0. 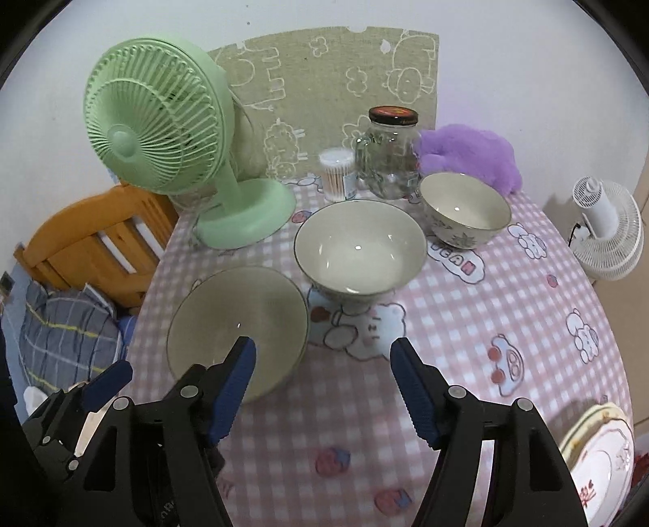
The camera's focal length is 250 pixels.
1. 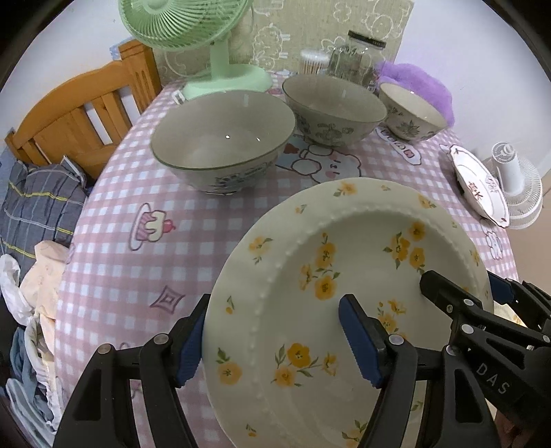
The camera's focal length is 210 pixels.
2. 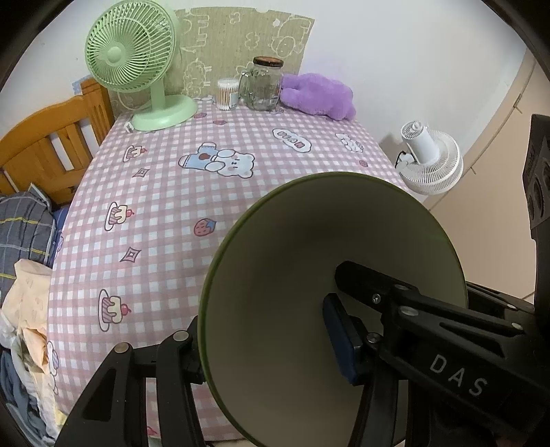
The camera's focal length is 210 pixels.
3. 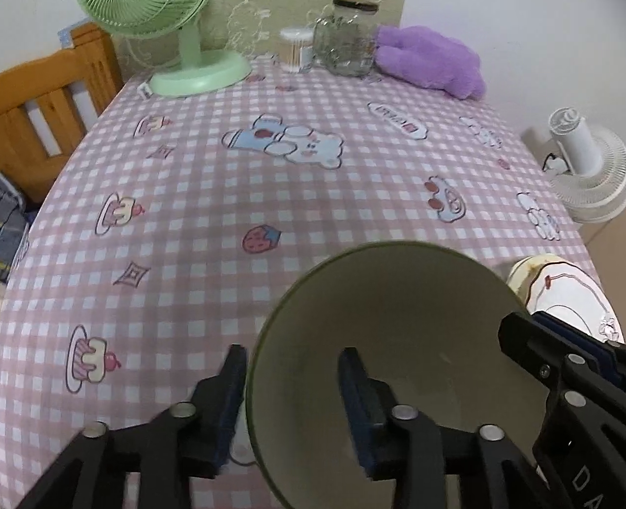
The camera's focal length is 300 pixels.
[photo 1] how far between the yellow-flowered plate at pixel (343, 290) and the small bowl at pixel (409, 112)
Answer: About 26.3 cm.
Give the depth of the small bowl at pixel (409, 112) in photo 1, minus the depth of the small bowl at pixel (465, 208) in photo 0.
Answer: -9.4 cm.
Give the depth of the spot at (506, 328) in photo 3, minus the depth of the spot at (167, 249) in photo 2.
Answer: -13.9 cm.
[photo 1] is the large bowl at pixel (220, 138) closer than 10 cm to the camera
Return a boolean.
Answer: False
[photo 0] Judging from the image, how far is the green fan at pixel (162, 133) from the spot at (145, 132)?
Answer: About 2.0 cm.
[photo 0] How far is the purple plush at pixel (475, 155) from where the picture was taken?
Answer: About 32.5 cm.
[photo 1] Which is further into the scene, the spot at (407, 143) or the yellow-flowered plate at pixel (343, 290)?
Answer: The spot at (407, 143).
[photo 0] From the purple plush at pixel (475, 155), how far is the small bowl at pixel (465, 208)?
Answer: About 12.2 cm.
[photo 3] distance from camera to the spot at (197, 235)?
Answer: About 24.2 cm.
